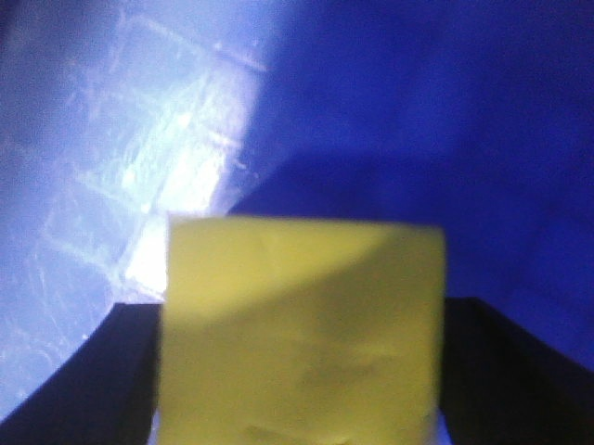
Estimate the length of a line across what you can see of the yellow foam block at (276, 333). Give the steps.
Actual span ≈ 5.1 cm
Edge pixels: (163, 329), (440, 340)
Span in the image = sqrt((440 - 163)^2 + (340 - 329)^2) = 277 px
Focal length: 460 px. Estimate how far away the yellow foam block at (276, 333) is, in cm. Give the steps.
Depth = focal length * actual span / span in the image = 460 * 5.1 / 277 = 8.5 cm
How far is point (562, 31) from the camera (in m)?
0.119
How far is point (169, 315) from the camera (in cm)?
8.2
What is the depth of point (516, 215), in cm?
12.6
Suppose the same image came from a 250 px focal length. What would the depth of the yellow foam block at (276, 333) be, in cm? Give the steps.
Depth = focal length * actual span / span in the image = 250 * 5.1 / 277 = 4.6 cm
